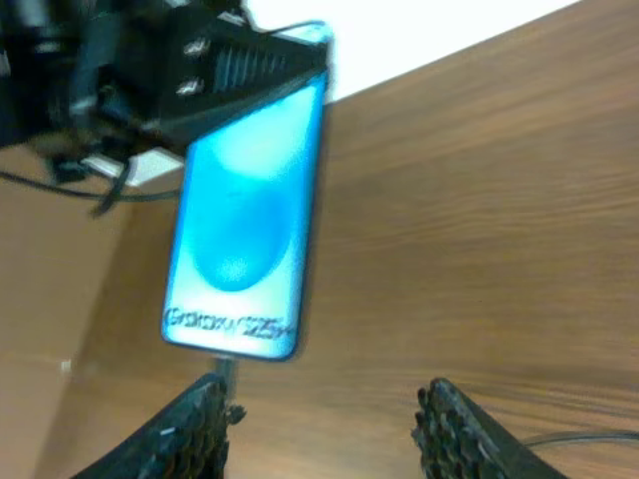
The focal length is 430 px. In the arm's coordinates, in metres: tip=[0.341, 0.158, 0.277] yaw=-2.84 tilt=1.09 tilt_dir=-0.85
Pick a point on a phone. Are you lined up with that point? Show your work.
Phone: pixel (233, 304)
Where the gripper would land if lowered straight down: (592, 455)
Error right in the picture ≈ -0.083 m
Error up in the picture ≈ 0.052 m
Picture right, in the arm's axes = (cos(yaw), sin(yaw)) = (cos(-2.84), sin(-2.84)) = (-0.955, -0.297)
Picture up, in the arm's axes = (-sin(yaw), cos(yaw)) = (0.297, -0.955)
Move = error right * picture right + error up * picture up = -0.083 * (-0.955, -0.297) + 0.052 * (0.297, -0.955) = (0.095, -0.025) m
Goal = tip + move = (0.341, 0.158) + (0.095, -0.025) = (0.436, 0.133) m
Distance to move = sqrt(0.095^2 + (-0.025)^2) = 0.098 m
Lined up (within 0.02 m)? 0.098 >= 0.02, so no
